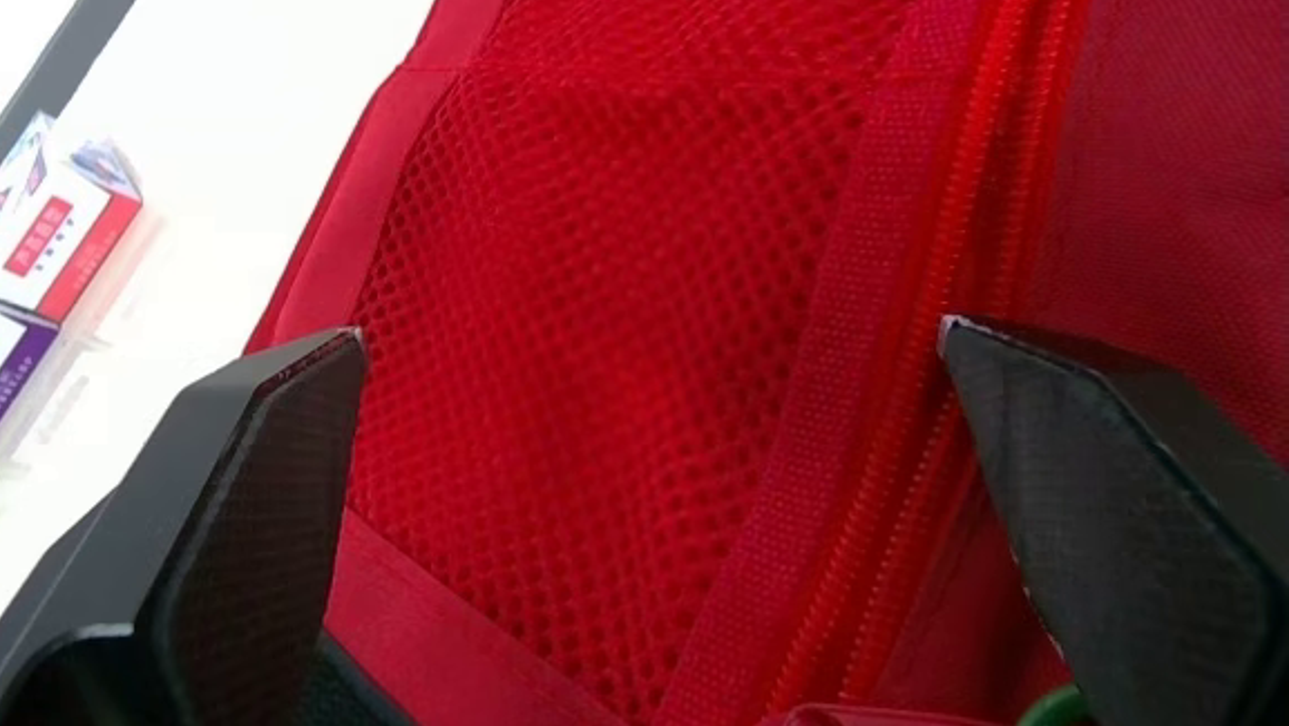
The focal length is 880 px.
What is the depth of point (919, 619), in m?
0.089
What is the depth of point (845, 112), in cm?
11.2
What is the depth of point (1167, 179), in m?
0.091
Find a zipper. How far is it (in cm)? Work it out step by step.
Pixel: (914, 479)
Endpoints: (922, 247), (1024, 281)
Span in pixels = √((1024 - 922)² + (281 - 247)²) = 108 px
Physical span ≈ 1.1 cm
Depth = focal length × physical span / span in pixels = 880 × 1.1 / 108 = 9.0 cm
